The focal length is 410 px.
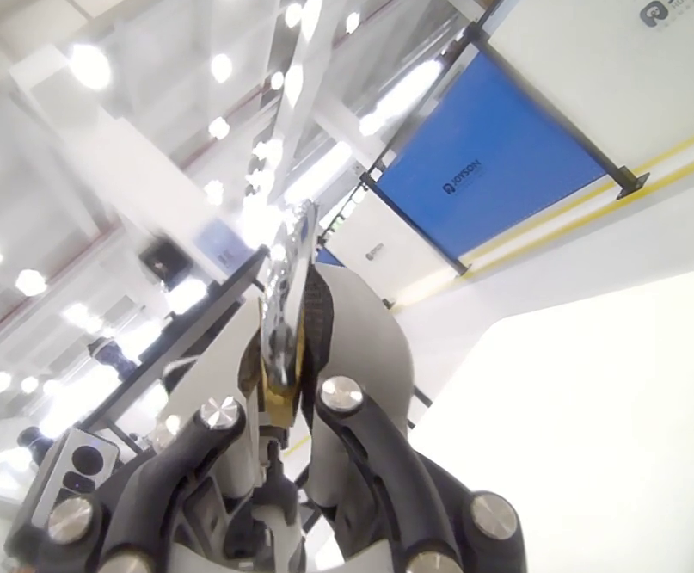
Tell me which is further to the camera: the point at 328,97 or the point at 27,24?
the point at 328,97

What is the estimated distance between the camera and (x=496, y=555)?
0.223 feet

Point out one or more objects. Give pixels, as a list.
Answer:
- shackle (291,248)

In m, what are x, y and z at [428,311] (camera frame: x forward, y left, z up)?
(3.434, -0.640, -0.209)

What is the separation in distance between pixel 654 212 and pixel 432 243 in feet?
4.856

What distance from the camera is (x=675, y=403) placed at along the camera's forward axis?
0.345 meters

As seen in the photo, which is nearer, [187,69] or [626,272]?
[626,272]

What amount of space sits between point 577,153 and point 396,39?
563.2 cm

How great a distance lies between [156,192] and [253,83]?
10.513ft

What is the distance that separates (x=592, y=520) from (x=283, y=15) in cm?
604.0

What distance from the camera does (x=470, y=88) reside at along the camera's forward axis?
2.436 metres

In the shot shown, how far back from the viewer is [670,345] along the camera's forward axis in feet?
1.304

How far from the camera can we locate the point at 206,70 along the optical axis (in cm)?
464.6

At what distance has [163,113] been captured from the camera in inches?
180.13

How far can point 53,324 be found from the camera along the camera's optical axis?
18.800 ft

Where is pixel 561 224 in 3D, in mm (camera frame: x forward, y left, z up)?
(2614, -1262, 361)

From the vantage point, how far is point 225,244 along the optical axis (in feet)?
10.028

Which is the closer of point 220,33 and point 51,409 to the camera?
point 220,33
